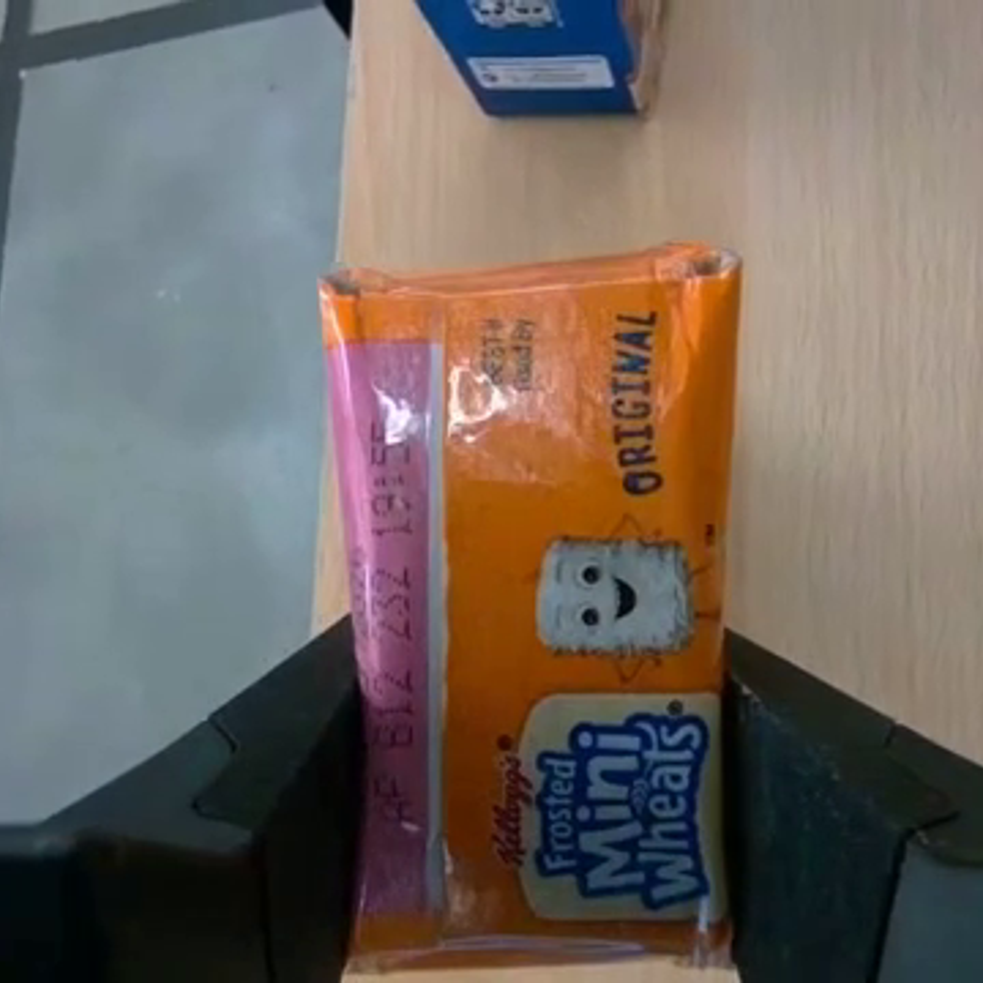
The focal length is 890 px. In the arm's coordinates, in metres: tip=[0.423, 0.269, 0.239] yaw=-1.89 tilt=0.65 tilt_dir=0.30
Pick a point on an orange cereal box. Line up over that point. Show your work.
Orange cereal box: pixel (531, 380)
Spot straight below the gripper: (535, 652)
Error right in the picture ≈ 0.011 m
Error up in the picture ≈ 0.024 m
Picture right, in the arm's axes = (cos(yaw), sin(yaw)) = (cos(-1.89), sin(-1.89)) = (-0.314, -0.949)
Picture up, in the arm's axes = (-sin(yaw), cos(yaw)) = (0.949, -0.314)
Move = error right * picture right + error up * picture up = 0.011 * (-0.314, -0.949) + 0.024 * (0.949, -0.314) = (0.019, -0.018) m
Target = tip + move = (0.423, 0.269) + (0.019, -0.018) = (0.442, 0.251) m
Length of the move = sqrt(0.019^2 + (-0.018)^2) = 0.026 m
Lined up already (within 0.02 m)? 0.026 >= 0.02, so no
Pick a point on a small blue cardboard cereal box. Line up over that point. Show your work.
Small blue cardboard cereal box: pixel (552, 55)
Spot straight below the gripper: (535, 652)
Error right in the picture ≈ -0.015 m
Error up in the picture ≈ 0.128 m
Picture right, in the arm's axes = (cos(yaw), sin(yaw)) = (cos(-1.89), sin(-1.89)) = (-0.314, -0.949)
Picture up, in the arm's axes = (-sin(yaw), cos(yaw)) = (0.949, -0.314)
Move = error right * picture right + error up * picture up = -0.015 * (-0.314, -0.949) + 0.128 * (0.949, -0.314) = (0.126, -0.026) m
Target = tip + move = (0.423, 0.269) + (0.126, -0.026) = (0.549, 0.243) m
Length of the move = sqrt(0.126^2 + (-0.026)^2) = 0.129 m
Lined up already (within 0.02 m)? 0.129 >= 0.02, so no
